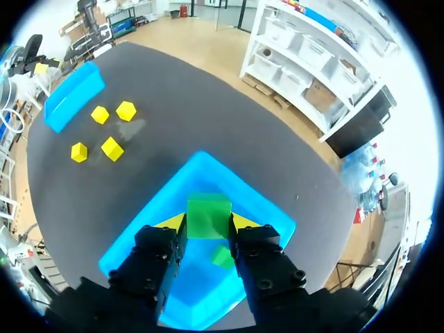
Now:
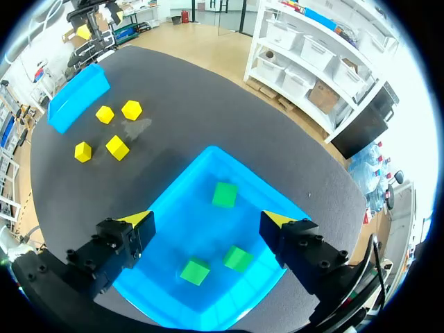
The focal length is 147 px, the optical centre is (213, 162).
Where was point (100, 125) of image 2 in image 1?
[96, 126]
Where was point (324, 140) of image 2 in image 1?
[318, 139]
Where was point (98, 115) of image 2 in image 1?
[94, 115]
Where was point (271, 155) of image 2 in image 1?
[260, 158]
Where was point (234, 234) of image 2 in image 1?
hidden
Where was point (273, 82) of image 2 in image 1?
[270, 79]
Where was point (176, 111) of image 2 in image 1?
[169, 113]
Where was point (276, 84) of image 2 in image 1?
[272, 82]
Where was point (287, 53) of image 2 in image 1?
[285, 51]
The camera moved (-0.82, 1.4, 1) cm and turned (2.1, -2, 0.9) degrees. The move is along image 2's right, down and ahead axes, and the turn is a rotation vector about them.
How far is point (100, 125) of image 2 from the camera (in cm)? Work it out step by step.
In image 1: (96, 126)
Lens distortion: too large to triangulate
Estimated depth ≈ 27.3 cm
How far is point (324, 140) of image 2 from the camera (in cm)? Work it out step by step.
In image 1: (318, 139)
Lens distortion: too large to triangulate
Estimated depth ≈ 117.2 cm
